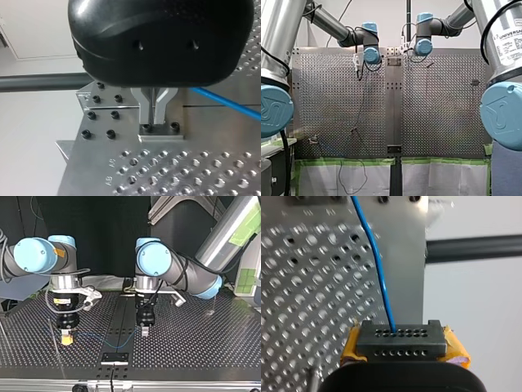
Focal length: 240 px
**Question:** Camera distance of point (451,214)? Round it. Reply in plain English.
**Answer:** Point (451,214) appears at a camera distance of 28 centimetres.

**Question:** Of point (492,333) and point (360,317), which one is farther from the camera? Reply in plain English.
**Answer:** Depth comparison of point (360,317) and point (492,333): the farther is point (492,333).

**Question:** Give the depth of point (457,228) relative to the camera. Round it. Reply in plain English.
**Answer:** Relative to the camera, point (457,228) sits at a depth of 29 centimetres.

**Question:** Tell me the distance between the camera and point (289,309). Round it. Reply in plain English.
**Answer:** The depth at point (289,309) is 26 centimetres.

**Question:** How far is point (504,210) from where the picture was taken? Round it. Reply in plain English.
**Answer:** Seen from the camera, point (504,210) lies at a depth of 30 centimetres.

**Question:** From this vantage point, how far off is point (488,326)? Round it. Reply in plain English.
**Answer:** The range from the camera to point (488,326) is 36 centimetres.

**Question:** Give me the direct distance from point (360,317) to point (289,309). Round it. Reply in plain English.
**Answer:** The distance of point (360,317) from point (289,309) is about 7 centimetres.

